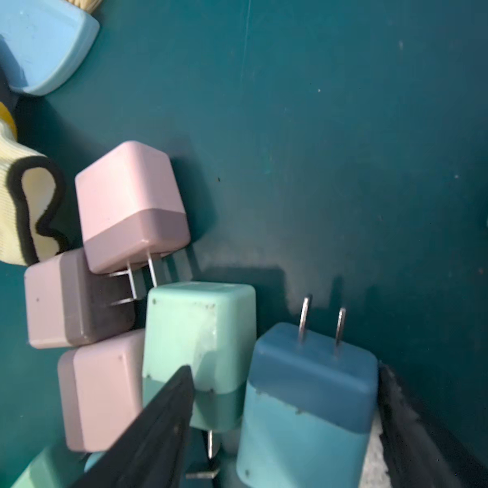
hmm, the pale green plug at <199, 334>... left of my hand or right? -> left
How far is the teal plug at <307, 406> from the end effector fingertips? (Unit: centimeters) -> 1.3
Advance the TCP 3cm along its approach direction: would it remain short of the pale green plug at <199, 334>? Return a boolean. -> false
